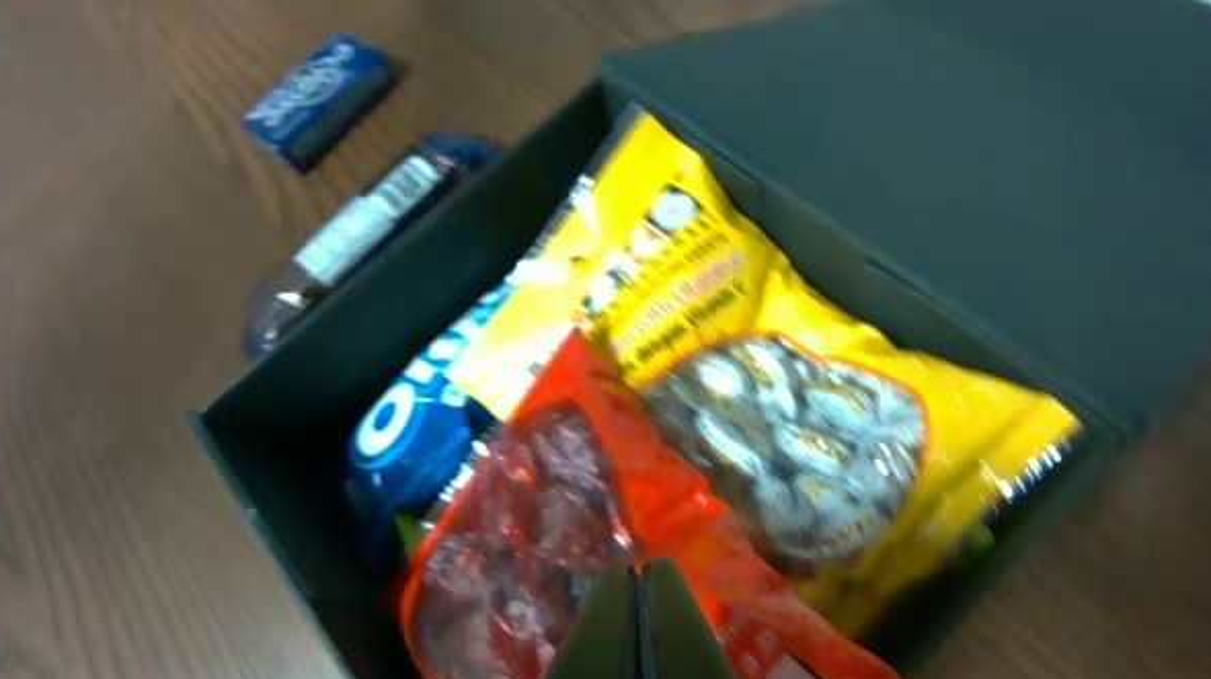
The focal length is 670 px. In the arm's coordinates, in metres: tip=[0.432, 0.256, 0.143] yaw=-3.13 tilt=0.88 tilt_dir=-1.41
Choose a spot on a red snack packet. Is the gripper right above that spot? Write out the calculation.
Red snack packet: at (581, 501)
Going straight down, the gripper lands at: (707, 650)
Offset right in the picture ≈ -0.022 m
Offset up in the picture ≈ 0.030 m
Picture right, in the arm's axes = (cos(yaw), sin(yaw)) = (cos(-3.13), sin(-3.13)) = (-1.000, -0.012)
Picture up, in the arm's axes = (-sin(yaw), cos(yaw)) = (0.012, -1.000)
Move = offset right × picture right + offset up × picture up = -0.022 × (-1.000, -0.012) + 0.030 × (0.012, -1.000) = (0.022, -0.030) m
Target = tip + move = (0.432, 0.256) + (0.022, -0.030) = (0.454, 0.226) m
Distance to move = √(0.022² + (-0.030)²) = 0.037 m
Lined up (within 0.02 m)? 0.037 ≥ 0.02, so no
